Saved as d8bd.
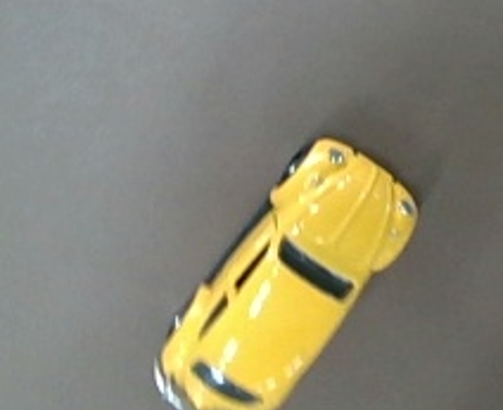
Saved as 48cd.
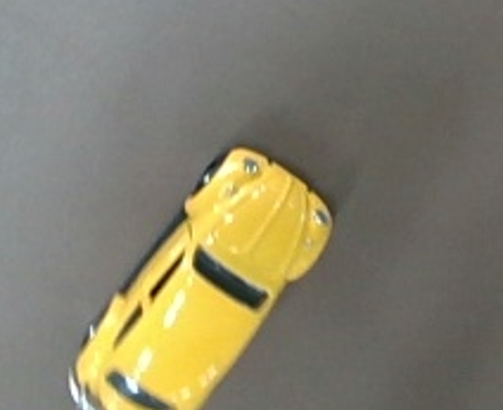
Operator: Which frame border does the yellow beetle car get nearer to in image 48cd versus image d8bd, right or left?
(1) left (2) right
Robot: 1
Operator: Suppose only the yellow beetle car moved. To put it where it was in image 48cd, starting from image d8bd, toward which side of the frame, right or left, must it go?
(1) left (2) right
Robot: 1
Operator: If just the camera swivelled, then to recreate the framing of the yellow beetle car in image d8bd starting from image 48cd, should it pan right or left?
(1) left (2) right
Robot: 1
